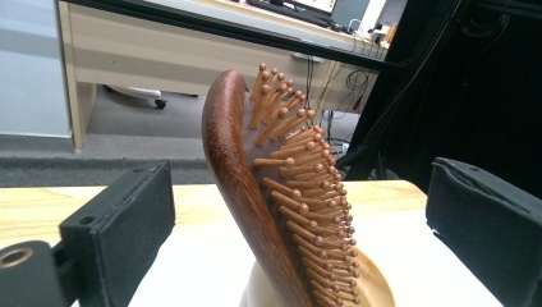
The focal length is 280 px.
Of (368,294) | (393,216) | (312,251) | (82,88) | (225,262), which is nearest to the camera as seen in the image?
(312,251)

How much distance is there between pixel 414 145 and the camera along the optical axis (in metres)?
1.413

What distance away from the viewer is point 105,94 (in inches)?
66.33

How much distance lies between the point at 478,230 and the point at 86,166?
138.5 centimetres

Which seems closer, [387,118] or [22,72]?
[22,72]

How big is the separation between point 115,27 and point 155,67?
0.198 meters

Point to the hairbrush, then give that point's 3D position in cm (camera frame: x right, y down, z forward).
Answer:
[256,192], at (-0.5, 1.1, 8.2)

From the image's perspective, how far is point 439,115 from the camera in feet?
4.271

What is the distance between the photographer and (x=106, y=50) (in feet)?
3.543

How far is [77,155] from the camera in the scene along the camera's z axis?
3.961 feet

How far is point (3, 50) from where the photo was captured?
0.947 metres

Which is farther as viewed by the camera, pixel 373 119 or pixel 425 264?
pixel 373 119

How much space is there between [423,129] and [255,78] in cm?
86.3

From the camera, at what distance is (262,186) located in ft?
0.285

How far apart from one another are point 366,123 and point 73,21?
1285 mm

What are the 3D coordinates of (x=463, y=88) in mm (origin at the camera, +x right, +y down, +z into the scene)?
(851, -287, 1222)

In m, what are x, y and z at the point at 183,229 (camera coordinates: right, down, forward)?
(-0.094, 0.081, 0.296)

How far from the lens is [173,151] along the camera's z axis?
1420mm
